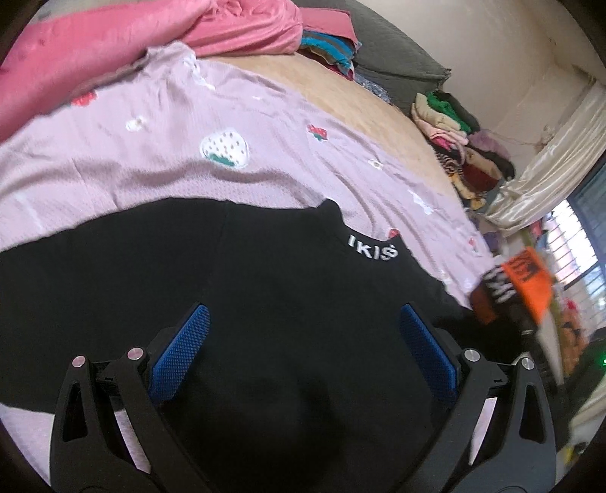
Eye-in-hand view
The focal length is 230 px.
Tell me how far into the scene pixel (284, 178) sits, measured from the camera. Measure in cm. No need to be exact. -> Roughly 26cm.
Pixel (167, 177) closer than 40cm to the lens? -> Yes.
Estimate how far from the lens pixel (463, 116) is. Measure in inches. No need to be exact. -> Roughly 48in.
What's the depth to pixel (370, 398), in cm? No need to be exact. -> Roughly 17cm.
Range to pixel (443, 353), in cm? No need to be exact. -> Roughly 7cm.
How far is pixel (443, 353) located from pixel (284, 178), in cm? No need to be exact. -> Roughly 24cm.
